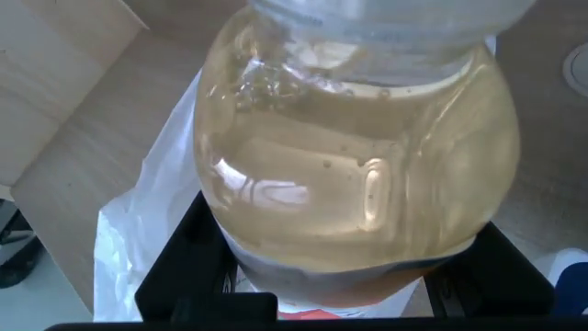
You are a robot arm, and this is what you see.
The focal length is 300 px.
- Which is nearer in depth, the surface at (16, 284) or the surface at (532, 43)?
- The surface at (532, 43)
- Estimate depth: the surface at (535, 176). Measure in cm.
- 21.4 centimeters
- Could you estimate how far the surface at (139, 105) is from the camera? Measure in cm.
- 41.4 centimeters
